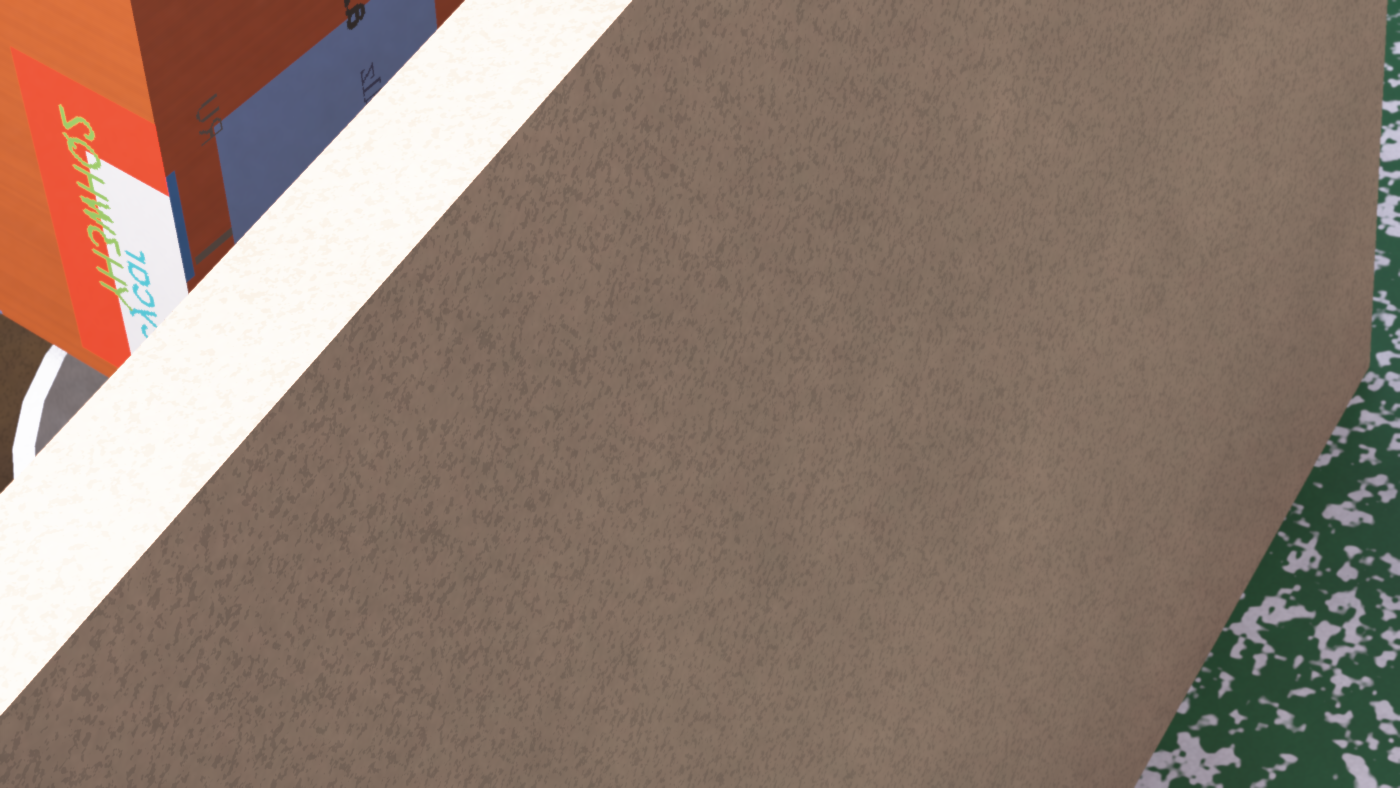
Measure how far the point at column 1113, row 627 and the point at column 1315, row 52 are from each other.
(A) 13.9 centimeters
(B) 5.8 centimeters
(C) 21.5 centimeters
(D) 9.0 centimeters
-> (D) 9.0 centimeters
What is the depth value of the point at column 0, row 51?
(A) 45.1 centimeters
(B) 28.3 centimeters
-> (B) 28.3 centimeters
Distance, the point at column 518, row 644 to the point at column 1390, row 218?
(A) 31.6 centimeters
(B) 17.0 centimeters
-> (A) 31.6 centimeters
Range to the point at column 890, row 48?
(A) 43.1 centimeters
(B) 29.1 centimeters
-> (B) 29.1 centimeters
